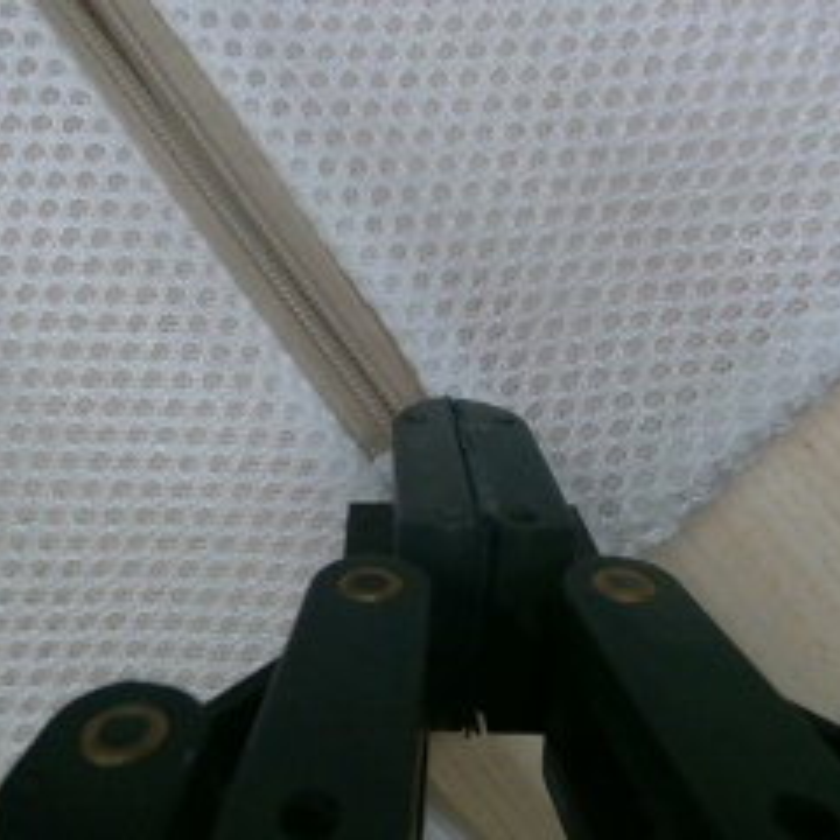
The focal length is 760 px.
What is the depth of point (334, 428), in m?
0.116
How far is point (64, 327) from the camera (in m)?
0.120
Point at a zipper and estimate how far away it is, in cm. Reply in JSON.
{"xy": [183, 127], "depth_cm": 12.2}
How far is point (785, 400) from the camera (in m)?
0.112
